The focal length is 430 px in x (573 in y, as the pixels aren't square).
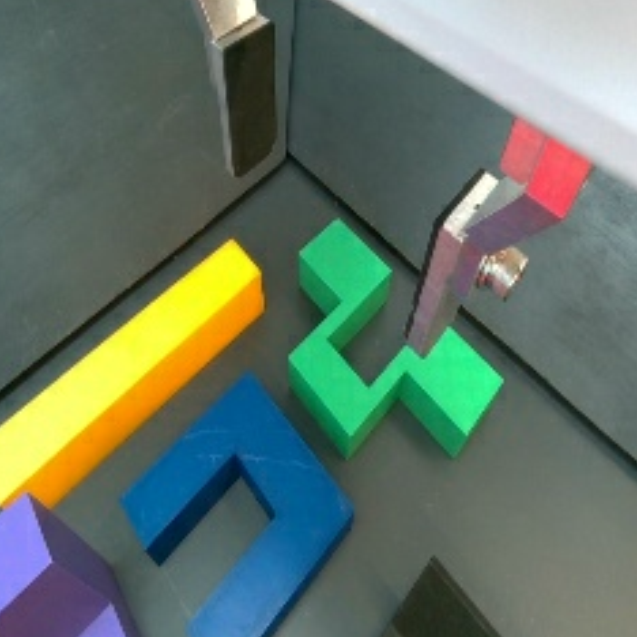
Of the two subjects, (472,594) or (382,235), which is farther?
(382,235)

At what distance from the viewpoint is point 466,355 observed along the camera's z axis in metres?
0.301

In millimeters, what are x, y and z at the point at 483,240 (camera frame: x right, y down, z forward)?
(41, -14, 107)

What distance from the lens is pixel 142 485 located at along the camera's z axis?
0.253 metres

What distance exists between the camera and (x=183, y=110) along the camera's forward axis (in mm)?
368

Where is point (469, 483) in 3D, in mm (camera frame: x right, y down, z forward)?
(102, 84, 291)

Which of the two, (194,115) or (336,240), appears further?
(194,115)

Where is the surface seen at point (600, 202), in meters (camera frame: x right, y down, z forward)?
(0.175, -0.054, 0.269)

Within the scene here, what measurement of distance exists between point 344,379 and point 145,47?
0.868 ft

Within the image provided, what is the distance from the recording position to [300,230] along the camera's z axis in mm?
396

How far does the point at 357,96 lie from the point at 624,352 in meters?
0.250

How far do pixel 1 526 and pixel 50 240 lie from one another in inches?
7.59

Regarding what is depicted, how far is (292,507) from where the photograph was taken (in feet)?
0.819

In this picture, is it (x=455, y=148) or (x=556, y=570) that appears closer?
(x=556, y=570)

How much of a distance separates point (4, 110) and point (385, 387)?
0.308 metres

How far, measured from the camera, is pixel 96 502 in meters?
0.276

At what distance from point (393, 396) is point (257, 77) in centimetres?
19.8

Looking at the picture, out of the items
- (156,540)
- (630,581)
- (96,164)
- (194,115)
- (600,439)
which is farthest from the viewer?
(194,115)

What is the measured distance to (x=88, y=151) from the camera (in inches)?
12.87

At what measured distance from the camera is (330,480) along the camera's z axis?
25.8 centimetres

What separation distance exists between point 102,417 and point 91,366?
0.098ft

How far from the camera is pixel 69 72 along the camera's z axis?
31.7 cm

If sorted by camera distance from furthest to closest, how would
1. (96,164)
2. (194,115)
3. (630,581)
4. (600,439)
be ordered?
(194,115) → (96,164) → (600,439) → (630,581)
